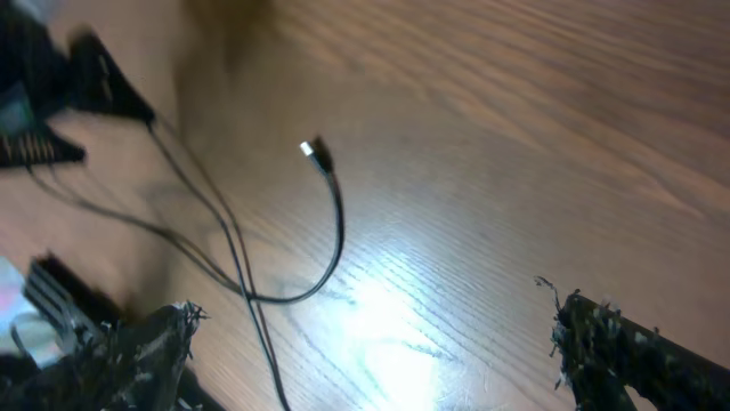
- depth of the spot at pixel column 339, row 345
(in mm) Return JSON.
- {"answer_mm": 345}
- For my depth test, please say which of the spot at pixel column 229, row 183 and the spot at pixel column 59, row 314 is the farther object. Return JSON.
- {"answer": "spot at pixel column 59, row 314"}
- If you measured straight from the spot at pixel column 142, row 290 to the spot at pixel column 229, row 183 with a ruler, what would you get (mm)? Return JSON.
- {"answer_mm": 189}
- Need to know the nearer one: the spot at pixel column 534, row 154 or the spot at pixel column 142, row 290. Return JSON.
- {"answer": "spot at pixel column 534, row 154"}
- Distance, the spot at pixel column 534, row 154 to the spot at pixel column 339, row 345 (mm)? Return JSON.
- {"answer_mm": 236}
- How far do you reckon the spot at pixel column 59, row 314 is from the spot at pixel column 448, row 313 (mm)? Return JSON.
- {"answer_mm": 491}
